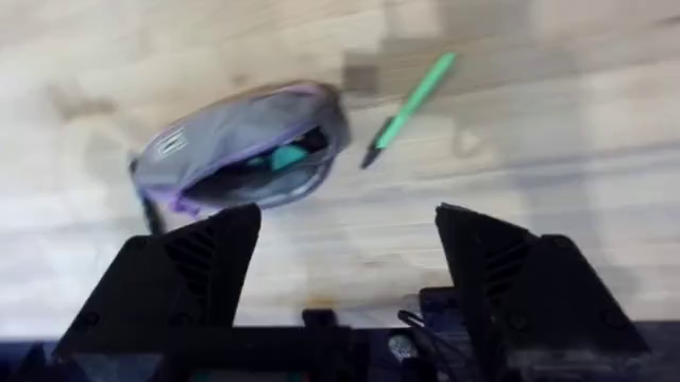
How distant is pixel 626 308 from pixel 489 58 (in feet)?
1.136

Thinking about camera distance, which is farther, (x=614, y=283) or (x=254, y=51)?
(x=614, y=283)

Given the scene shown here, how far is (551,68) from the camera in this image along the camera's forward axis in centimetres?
34.5

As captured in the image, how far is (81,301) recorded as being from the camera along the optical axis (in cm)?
63.7

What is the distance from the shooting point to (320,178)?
373mm

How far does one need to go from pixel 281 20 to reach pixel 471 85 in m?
0.190

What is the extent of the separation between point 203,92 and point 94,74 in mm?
131

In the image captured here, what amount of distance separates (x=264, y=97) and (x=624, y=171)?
0.356 meters

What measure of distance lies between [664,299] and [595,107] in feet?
0.848

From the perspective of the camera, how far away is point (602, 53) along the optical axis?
332mm

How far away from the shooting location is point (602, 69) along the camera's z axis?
338mm

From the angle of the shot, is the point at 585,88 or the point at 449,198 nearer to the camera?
the point at 585,88

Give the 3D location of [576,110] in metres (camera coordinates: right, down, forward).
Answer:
(0.214, -0.069, 0.359)

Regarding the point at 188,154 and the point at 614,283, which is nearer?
the point at 188,154

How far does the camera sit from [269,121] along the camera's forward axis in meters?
0.336

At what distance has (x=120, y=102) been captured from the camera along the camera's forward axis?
44.5 cm

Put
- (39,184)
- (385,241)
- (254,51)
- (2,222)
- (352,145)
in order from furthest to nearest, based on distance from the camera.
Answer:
(2,222) → (39,184) → (385,241) → (352,145) → (254,51)

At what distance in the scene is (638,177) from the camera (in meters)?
0.379

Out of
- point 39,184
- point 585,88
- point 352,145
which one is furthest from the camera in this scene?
point 39,184

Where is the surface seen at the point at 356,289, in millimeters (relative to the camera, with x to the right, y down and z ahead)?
(15, 138, 518)

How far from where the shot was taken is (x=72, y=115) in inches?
18.34

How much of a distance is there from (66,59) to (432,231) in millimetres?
456

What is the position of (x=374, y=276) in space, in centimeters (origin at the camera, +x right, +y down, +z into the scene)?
(3.8, 11.7, 50.1)
